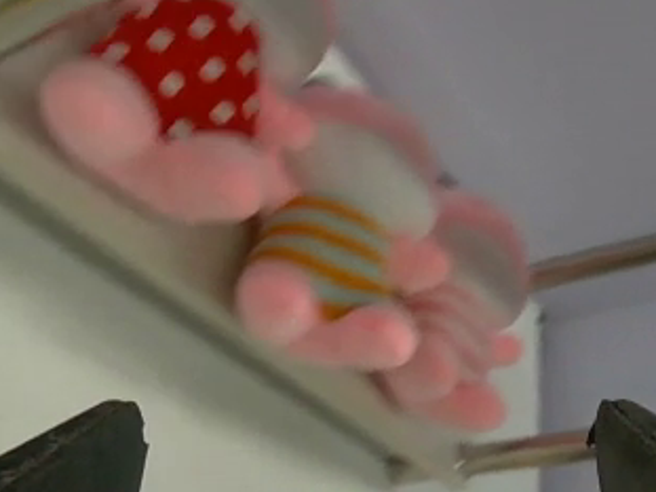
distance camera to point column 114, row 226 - 39 centimeters.
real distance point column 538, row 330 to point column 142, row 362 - 70 centimeters.
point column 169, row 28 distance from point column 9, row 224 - 13 centimeters.
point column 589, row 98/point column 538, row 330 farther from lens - Point column 538, row 330.
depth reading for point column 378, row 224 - 46 centimeters.
